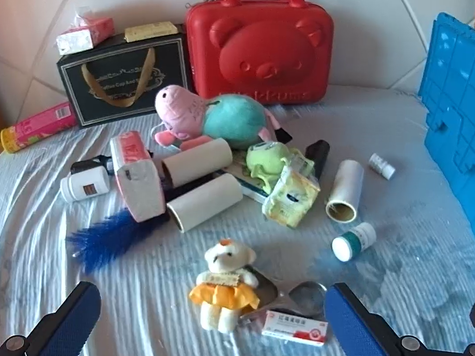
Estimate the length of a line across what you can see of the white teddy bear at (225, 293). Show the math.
Physical span ≈ 10.6 cm
Endpoints: (212, 329), (245, 244)
Span in the image = √((245 − 212)² + (329 − 244)²) = 91 px
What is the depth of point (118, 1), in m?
0.483
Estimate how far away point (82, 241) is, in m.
0.346
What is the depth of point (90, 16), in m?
0.468
